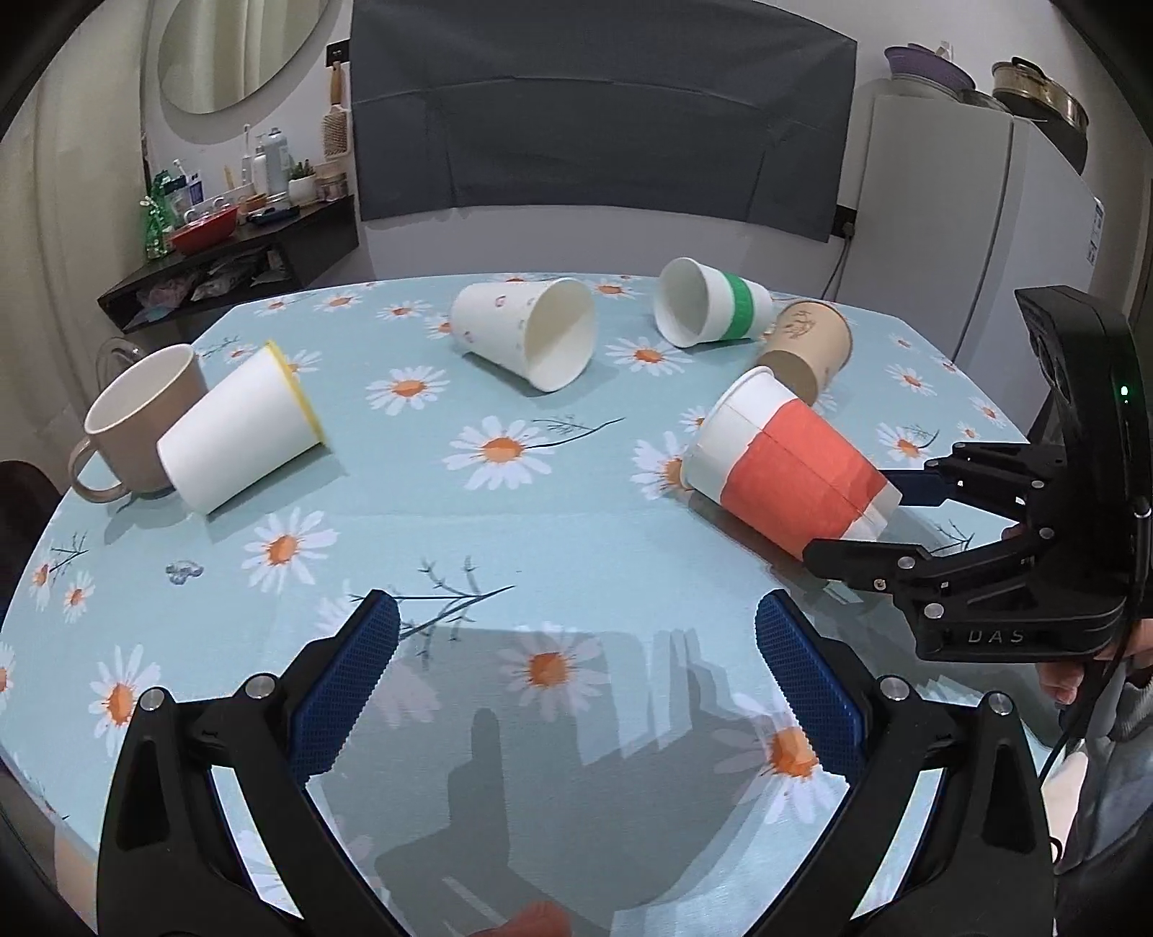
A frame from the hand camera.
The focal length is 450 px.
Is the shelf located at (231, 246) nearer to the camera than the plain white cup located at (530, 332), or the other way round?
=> The plain white cup.
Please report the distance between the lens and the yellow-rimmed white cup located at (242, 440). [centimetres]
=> 18.3 centimetres.
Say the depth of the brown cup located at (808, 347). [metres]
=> 0.263 metres.
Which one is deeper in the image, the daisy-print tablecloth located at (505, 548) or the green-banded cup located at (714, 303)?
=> The green-banded cup.
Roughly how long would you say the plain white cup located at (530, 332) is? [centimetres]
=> 10.2 centimetres.
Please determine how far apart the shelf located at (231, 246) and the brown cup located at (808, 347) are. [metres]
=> 0.928 metres.
